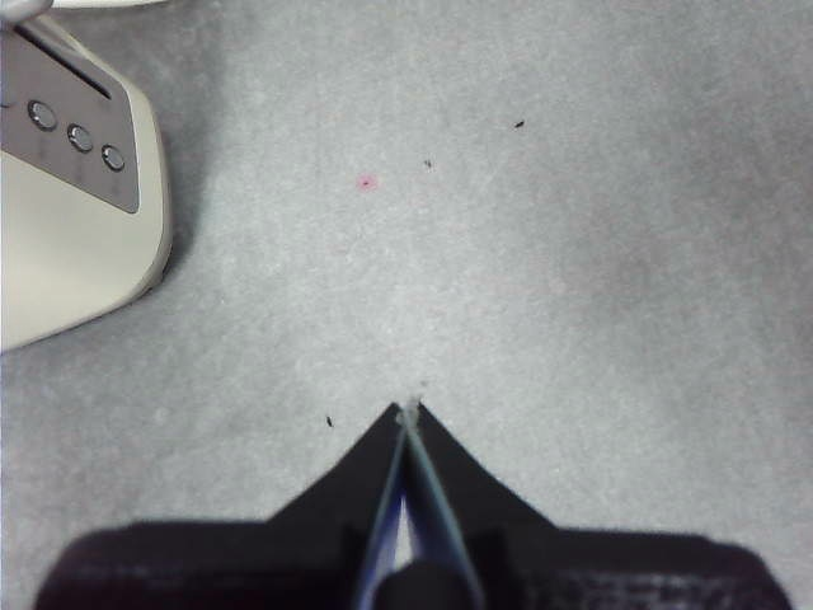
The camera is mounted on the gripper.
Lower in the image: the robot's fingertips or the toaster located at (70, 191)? the robot's fingertips
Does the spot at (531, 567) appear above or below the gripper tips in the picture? below
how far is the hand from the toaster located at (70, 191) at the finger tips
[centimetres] 21.6
